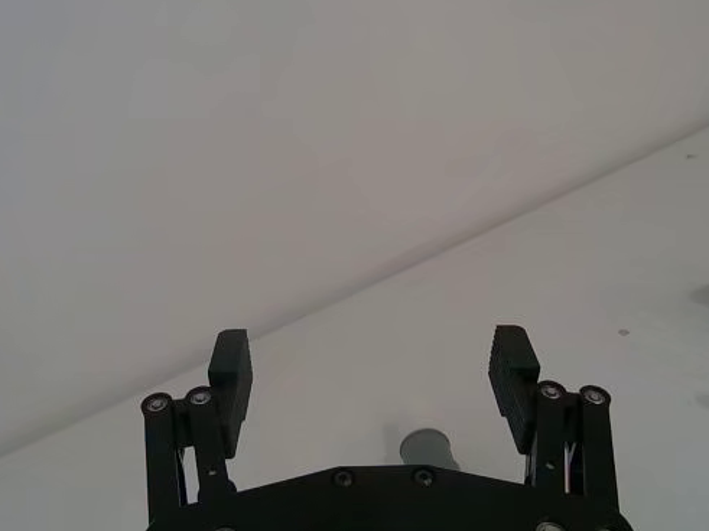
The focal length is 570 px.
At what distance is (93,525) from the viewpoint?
261mm

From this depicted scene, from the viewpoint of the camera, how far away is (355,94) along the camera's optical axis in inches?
13.70

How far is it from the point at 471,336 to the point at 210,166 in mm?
183

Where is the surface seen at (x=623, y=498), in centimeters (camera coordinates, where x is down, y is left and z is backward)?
(10.0, -11.5, -23.9)

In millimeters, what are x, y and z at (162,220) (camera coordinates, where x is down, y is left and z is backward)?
(-25, 106, -313)

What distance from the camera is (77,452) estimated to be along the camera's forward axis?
30.8 cm

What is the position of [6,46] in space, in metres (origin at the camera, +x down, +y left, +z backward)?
(-0.094, 0.150, -0.245)

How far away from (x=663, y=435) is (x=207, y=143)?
0.27 m

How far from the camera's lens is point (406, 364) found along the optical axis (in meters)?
0.33

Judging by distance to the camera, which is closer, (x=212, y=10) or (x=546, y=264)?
(x=212, y=10)

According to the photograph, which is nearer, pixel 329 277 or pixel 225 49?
pixel 225 49

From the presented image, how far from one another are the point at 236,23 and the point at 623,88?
354mm

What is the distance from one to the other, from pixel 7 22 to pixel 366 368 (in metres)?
0.24

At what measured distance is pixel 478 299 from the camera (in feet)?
1.24

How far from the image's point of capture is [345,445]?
0.928 feet

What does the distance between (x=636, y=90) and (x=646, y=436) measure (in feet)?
1.15

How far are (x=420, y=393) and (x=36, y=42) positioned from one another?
0.25 m

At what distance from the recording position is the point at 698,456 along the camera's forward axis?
0.837ft

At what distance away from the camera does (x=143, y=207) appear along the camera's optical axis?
0.30 metres

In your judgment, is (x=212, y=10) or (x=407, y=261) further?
(x=407, y=261)

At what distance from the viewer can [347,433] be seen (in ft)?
0.95
